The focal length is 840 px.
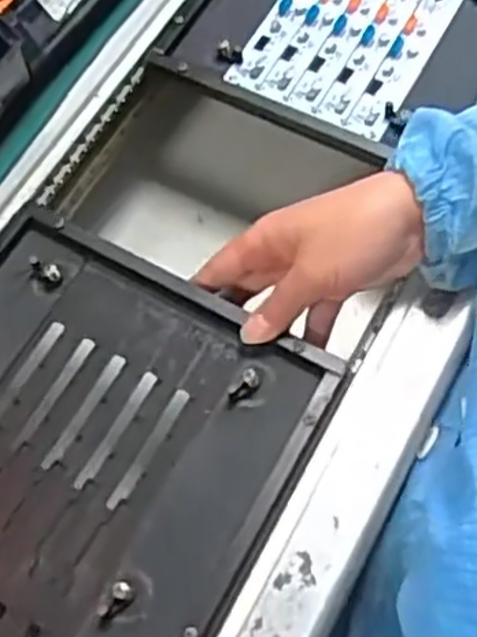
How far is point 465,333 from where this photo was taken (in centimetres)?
48.0

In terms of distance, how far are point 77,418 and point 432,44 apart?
354 mm

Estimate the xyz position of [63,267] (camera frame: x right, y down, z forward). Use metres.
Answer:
(-0.108, -0.032, 0.525)

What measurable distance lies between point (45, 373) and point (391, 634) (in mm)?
243

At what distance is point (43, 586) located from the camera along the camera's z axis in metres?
0.45

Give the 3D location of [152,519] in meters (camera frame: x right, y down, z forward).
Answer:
(-0.046, 0.108, 0.464)

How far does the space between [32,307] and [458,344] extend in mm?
255

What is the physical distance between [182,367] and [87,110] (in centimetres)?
20.6

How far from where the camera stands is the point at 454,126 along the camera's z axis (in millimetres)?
439

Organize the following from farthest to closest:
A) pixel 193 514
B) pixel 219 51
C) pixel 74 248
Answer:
pixel 219 51, pixel 74 248, pixel 193 514

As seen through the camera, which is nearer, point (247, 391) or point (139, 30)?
point (247, 391)

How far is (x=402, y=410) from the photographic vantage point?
18.42 inches

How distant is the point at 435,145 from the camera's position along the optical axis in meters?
0.44

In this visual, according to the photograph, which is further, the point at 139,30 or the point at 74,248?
the point at 139,30

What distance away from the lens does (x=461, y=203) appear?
44.3cm

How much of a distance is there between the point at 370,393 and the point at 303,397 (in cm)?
3.8

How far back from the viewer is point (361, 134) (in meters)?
0.55

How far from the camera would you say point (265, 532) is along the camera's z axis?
451 mm

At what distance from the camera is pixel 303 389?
478mm

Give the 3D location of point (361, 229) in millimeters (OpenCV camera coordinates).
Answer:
(66, -48, 449)

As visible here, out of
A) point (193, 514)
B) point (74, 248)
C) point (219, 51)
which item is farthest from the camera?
point (219, 51)

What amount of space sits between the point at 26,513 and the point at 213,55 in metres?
0.33
